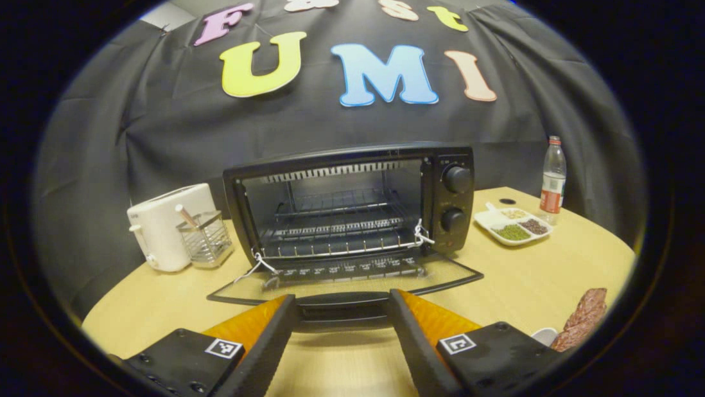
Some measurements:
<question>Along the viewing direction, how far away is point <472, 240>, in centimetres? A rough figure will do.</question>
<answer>about 34 centimetres</answer>
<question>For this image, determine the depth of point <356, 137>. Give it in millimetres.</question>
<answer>about 596 millimetres</answer>
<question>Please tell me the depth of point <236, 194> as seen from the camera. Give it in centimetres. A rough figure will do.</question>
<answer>about 26 centimetres</answer>
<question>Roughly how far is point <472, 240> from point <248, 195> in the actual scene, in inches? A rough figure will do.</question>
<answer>about 16 inches</answer>
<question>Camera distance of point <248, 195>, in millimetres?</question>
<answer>about 271 millimetres</answer>
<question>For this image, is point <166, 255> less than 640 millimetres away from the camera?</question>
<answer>yes</answer>
